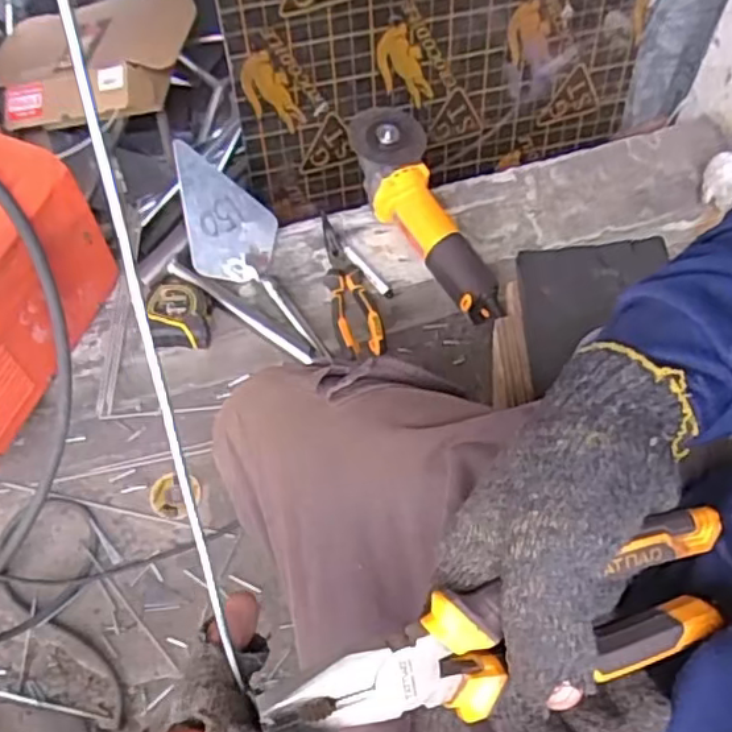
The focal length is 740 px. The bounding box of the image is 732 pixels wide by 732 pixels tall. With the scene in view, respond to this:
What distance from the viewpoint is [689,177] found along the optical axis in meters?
1.051

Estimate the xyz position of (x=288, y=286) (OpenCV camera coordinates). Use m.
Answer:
(-0.100, -0.090, 0.949)

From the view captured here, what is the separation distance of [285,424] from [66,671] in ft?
1.490

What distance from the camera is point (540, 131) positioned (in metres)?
1.121

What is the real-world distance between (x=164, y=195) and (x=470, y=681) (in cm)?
111.1

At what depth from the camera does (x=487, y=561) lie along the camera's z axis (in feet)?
0.904

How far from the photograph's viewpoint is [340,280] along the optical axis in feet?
3.046

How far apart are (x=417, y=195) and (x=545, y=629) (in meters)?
0.775

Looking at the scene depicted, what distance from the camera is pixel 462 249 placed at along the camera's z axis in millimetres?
939

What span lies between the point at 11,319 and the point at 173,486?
27.3 centimetres

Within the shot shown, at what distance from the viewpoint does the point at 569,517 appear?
25.1 centimetres

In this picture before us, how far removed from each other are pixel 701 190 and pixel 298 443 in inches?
28.88

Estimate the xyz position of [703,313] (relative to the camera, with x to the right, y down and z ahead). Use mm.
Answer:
(134, -18, 305)

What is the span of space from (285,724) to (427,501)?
0.273 metres

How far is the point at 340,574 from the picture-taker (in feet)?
1.633

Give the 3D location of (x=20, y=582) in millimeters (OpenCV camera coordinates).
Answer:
(-405, 258, 822)

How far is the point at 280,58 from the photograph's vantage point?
94.5cm

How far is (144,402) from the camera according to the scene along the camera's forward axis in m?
0.969
